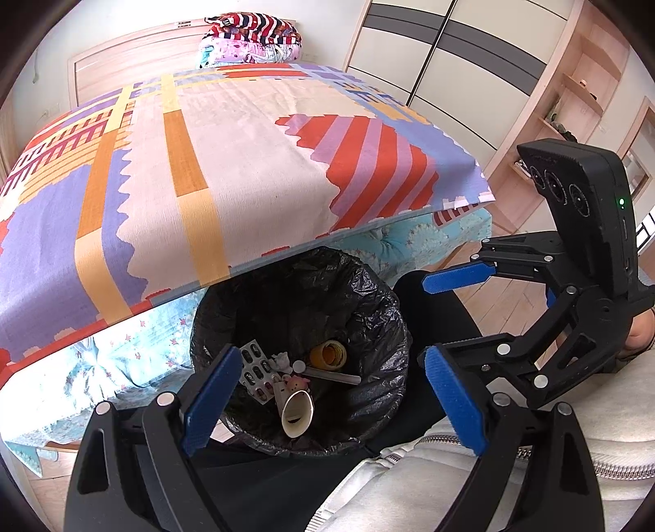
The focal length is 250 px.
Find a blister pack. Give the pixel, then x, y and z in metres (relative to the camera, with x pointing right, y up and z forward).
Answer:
[256,370], at (-0.117, -0.136, 0.346)

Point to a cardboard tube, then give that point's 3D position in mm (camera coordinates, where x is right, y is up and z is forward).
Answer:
[297,411], at (-42, -148, 253)

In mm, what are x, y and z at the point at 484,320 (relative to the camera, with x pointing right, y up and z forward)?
(818, -219, 1180)

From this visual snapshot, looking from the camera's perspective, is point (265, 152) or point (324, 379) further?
point (324, 379)

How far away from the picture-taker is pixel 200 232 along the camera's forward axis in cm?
15.4

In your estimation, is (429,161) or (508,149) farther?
(508,149)

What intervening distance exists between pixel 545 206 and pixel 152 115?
2.34m

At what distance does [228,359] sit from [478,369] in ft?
0.40

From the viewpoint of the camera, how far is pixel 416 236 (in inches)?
24.81

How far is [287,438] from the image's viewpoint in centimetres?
22.0

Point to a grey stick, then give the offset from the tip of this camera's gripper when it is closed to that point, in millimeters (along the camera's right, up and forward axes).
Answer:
(333, 375), offset (-1, -106, 225)

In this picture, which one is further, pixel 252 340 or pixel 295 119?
pixel 252 340

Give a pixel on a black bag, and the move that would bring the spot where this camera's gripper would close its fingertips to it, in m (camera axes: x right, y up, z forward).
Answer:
[381,310], offset (0.059, -0.003, 0.175)

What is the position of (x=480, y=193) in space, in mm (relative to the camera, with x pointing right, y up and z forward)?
(251, 149, 361)

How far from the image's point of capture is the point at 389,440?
23.8 centimetres

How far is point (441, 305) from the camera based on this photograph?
1.424ft

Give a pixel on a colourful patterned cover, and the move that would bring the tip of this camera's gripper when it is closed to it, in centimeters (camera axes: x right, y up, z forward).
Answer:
(245, 163), offset (-7.5, 13.4, 5.6)

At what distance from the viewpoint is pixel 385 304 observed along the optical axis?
0.30m

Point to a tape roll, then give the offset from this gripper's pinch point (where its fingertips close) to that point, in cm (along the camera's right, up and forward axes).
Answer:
(329, 353), offset (-0.7, -8.1, 25.3)

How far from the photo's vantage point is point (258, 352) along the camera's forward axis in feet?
1.17

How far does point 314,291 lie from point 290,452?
0.701ft

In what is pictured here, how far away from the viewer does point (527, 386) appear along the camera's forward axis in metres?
0.08

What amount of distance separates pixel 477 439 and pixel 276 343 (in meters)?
0.35
